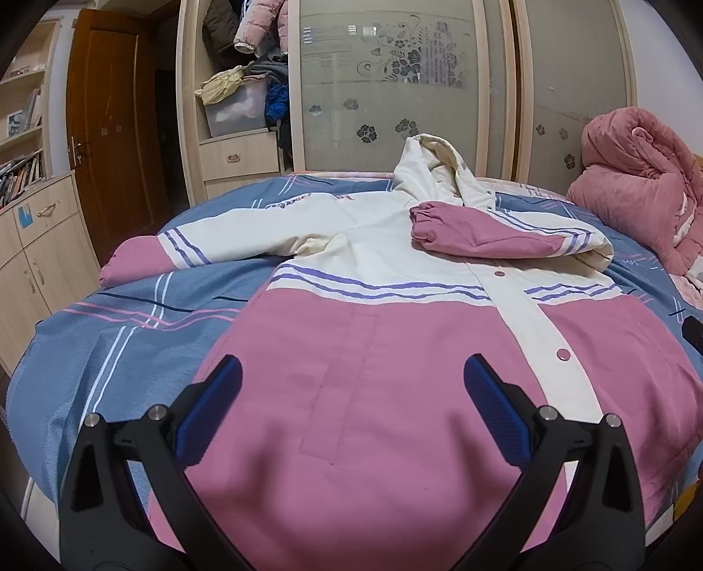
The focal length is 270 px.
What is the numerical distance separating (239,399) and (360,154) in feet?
3.464

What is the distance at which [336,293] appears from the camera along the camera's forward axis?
269 mm

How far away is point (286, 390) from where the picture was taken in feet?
0.536

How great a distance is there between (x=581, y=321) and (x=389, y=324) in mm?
220

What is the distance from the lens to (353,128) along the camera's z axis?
3.170ft

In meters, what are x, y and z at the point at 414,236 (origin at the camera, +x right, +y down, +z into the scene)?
(0.090, -0.061, 0.380)

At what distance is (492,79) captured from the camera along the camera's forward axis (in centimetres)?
78.6

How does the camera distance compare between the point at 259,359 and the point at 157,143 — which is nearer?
the point at 259,359

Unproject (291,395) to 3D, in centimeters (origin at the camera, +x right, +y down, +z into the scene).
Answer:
(-3.9, 7.6, 16.1)

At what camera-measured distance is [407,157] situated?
1.978 feet

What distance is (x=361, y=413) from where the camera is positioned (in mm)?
150

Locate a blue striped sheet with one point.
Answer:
(110, 343)

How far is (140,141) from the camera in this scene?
132.3cm

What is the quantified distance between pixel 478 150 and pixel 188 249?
1.092m

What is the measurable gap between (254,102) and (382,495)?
52.28 inches

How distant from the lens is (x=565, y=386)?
0.154 metres

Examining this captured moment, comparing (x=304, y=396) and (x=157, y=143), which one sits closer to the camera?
(x=304, y=396)

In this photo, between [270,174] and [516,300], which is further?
[270,174]
